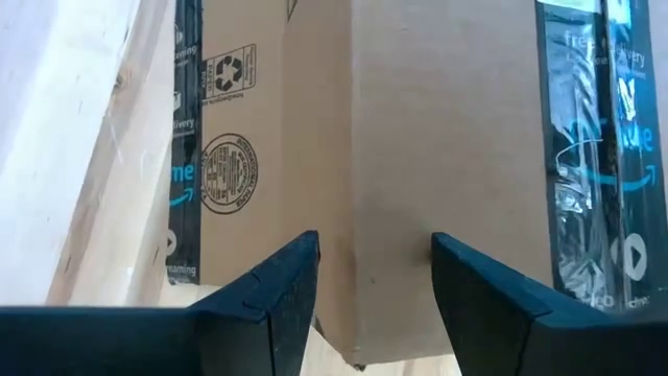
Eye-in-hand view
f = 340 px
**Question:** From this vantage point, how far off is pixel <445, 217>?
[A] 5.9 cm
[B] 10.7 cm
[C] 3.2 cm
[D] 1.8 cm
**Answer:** [B] 10.7 cm

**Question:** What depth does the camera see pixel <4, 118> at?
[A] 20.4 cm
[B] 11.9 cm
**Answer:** [A] 20.4 cm

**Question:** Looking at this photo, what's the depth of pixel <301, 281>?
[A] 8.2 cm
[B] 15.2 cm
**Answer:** [A] 8.2 cm

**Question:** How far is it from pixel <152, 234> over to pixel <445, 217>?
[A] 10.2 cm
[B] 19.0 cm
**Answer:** [B] 19.0 cm

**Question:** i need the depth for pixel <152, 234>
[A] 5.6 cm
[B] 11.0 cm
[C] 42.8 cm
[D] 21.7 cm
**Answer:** [D] 21.7 cm

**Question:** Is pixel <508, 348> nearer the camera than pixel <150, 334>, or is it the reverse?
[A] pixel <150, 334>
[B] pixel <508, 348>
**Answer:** [A] pixel <150, 334>

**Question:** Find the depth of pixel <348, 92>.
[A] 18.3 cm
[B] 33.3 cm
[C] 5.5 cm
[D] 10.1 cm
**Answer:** [D] 10.1 cm

